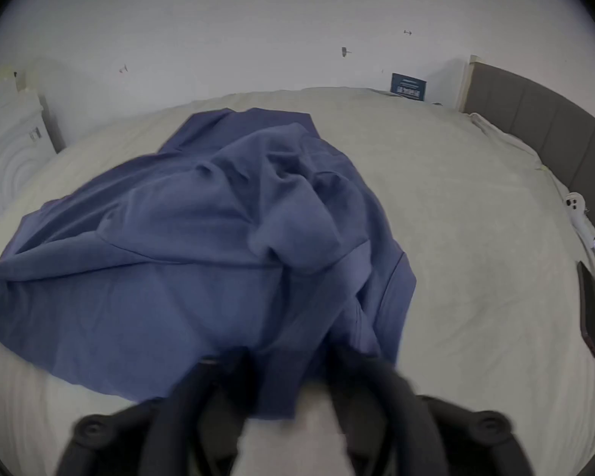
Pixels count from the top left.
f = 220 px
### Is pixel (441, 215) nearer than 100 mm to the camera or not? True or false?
False.

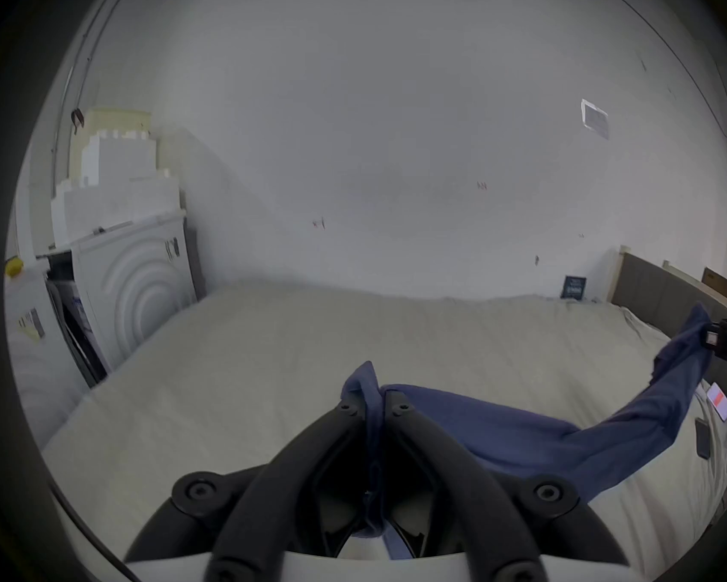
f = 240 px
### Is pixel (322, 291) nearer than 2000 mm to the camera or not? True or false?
True.

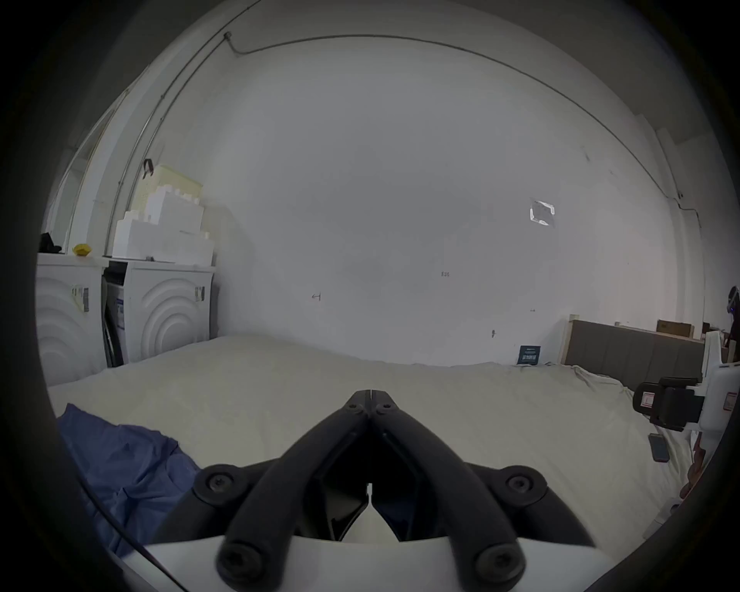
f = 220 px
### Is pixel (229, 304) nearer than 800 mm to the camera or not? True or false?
False.

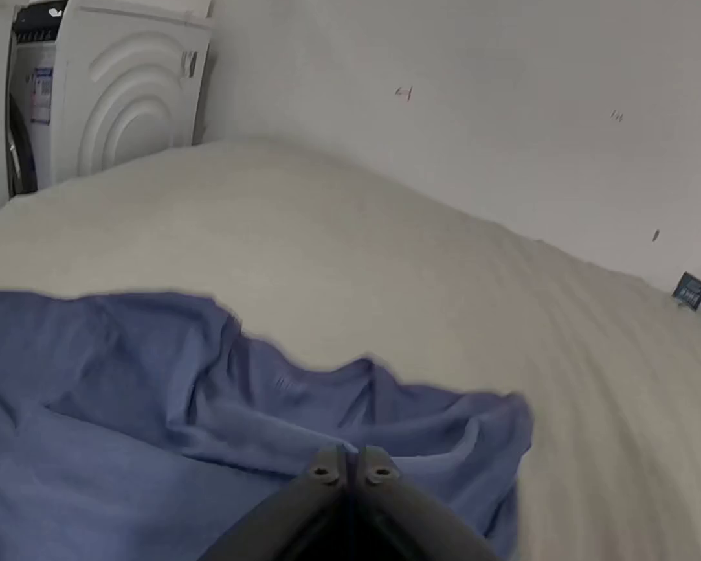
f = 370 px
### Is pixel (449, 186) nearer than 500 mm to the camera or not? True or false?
False.

